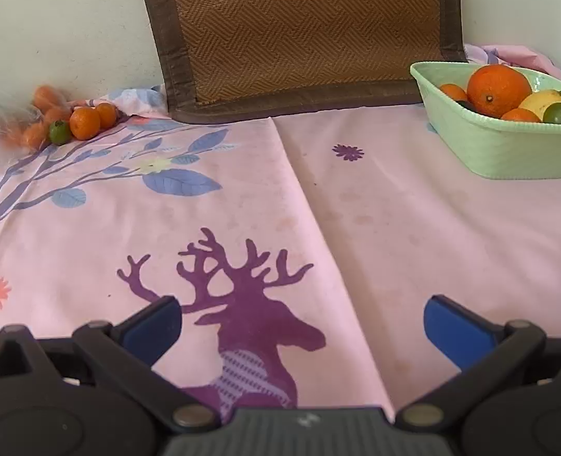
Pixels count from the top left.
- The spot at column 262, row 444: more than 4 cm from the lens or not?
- yep
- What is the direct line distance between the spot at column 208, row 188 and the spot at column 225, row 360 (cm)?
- Estimated: 14.5 cm.
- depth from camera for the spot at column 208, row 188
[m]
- Maybe 0.279 m.
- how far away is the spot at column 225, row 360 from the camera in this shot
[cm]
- Roughly 16.7 cm from the viewpoint.
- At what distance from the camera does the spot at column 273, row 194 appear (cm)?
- Depth: 26.6 cm.
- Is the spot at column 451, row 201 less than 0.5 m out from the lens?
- yep
